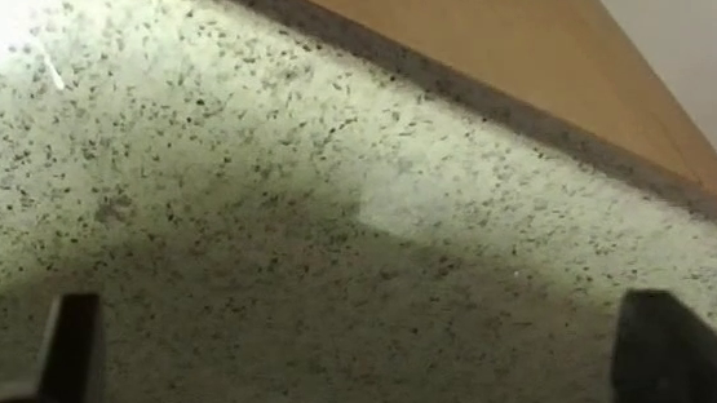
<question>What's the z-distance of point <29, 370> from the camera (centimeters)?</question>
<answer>48.0 centimeters.</answer>
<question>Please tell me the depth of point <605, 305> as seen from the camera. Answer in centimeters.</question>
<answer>53.5 centimeters.</answer>
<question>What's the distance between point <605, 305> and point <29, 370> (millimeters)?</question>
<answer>309 millimeters.</answer>
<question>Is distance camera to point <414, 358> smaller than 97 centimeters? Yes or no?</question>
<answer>Yes.</answer>
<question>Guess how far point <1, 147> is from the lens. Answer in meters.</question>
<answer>0.396 meters.</answer>
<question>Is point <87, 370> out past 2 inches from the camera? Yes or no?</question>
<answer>Yes.</answer>
